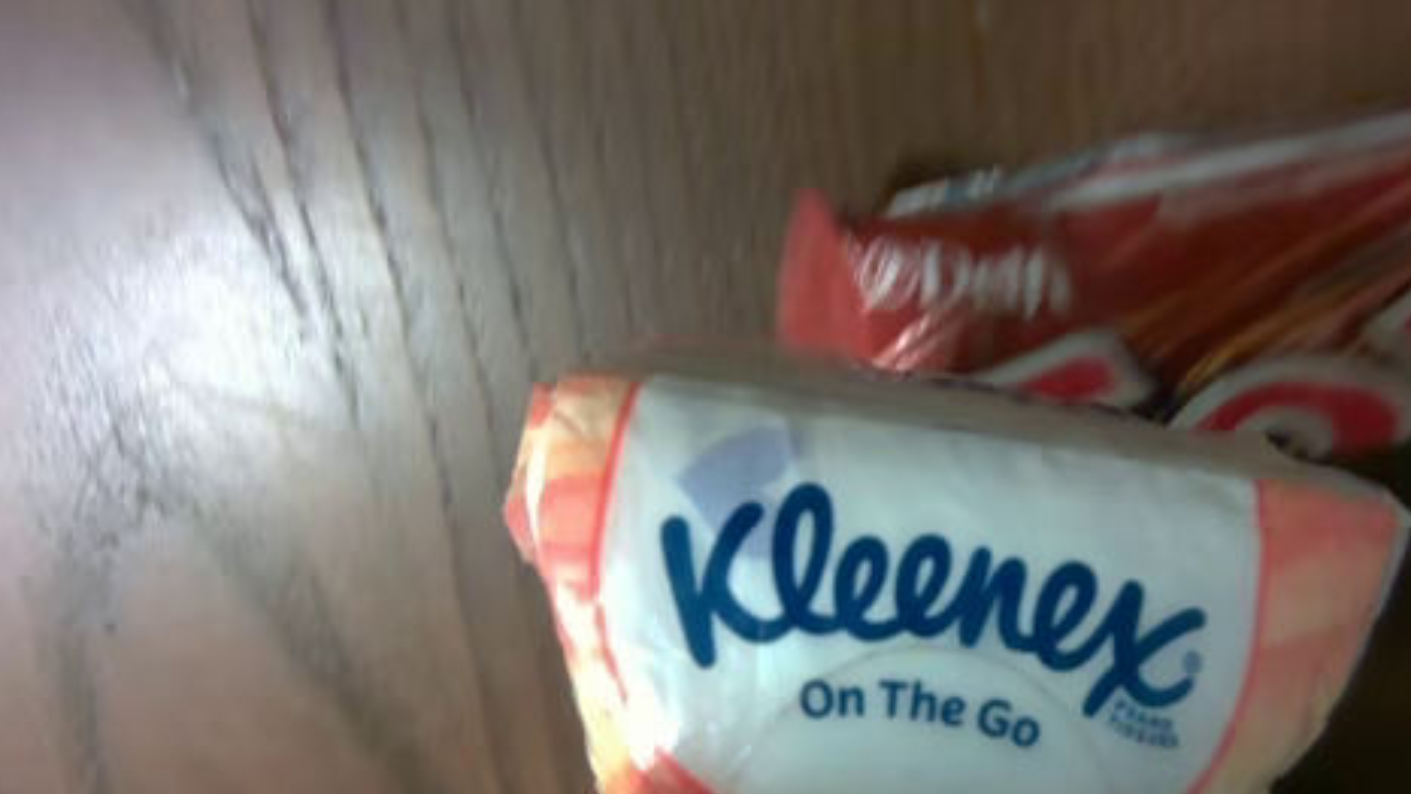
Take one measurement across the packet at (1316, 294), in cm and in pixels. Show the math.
Actual span ≈ 4.2 cm
Edge pixels: (1290, 138), (1343, 452)
Span in pixels = √((1343 − 1290)² + (452 − 138)²) = 318 px
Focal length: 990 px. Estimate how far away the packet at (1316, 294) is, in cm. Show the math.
Distance from the camera = focal length × actual span / span in pixels = 990 × 4.2 / 318 = 13.1 cm
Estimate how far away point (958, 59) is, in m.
0.123
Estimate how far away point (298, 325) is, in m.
0.138
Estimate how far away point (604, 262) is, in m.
0.133
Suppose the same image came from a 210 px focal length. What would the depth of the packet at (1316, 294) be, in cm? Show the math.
Distance from the camera = focal length × actual span / span in pixels = 210 × 4.2 / 318 = 2.8 cm
